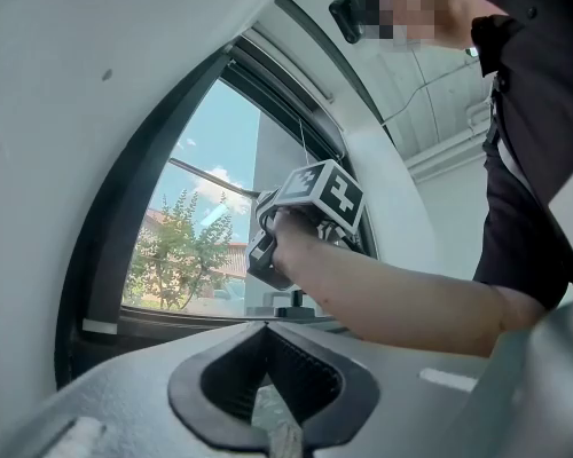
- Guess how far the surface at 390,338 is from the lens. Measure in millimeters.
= 123
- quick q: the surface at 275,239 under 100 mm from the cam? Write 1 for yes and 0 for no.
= 0
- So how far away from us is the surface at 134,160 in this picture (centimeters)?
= 14.5
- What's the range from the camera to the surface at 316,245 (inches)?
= 7.3
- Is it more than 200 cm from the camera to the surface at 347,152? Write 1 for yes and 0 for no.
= 0
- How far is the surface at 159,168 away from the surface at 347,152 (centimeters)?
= 94.8
